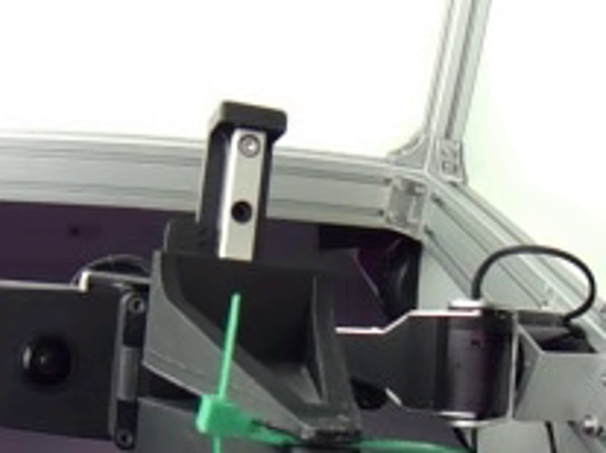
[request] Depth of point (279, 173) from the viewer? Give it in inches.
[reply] 30.0 in
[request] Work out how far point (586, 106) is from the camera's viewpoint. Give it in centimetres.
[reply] 53.3 cm
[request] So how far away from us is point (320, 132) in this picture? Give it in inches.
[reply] 31.3 in
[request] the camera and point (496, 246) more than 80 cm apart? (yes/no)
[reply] No
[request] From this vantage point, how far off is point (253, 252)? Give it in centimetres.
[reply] 18.8 cm
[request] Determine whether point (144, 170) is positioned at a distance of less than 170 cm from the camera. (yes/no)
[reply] Yes
